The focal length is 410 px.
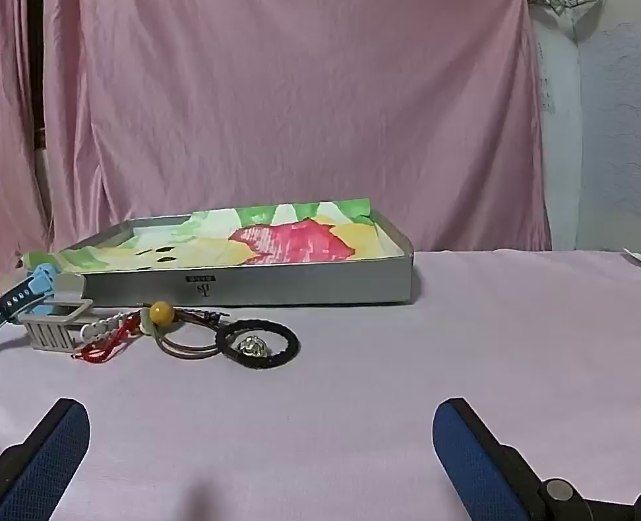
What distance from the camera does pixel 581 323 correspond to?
0.904 feet

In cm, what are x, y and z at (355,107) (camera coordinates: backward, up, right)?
(-110.0, 43.4, 10.8)

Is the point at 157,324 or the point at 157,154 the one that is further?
the point at 157,154

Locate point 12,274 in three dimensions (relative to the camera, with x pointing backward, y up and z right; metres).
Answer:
(-1.235, -0.038, -1.176)

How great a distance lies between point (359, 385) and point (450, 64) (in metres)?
1.135

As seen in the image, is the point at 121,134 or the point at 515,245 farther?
the point at 515,245

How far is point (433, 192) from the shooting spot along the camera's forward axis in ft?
3.721

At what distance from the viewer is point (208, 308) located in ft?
1.014

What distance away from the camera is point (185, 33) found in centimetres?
102.4

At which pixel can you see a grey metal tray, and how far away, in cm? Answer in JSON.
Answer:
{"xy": [308, 286], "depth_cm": 30.4}

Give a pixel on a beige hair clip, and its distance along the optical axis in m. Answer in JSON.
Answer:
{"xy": [57, 329], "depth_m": 0.236}

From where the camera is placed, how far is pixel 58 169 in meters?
1.055

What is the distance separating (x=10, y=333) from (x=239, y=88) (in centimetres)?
98.5

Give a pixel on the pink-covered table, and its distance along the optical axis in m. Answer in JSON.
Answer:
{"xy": [453, 368], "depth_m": 0.229}

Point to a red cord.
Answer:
(107, 345)

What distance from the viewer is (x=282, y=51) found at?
106.1 cm

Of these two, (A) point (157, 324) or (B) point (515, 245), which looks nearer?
(A) point (157, 324)

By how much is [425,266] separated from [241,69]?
0.921m

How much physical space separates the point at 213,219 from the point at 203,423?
38.2 centimetres

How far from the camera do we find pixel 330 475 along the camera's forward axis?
0.504ft

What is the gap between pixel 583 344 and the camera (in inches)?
9.70

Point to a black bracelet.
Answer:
[260, 345]

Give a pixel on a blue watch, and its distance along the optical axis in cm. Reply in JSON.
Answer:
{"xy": [4, 313], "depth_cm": 22.9}
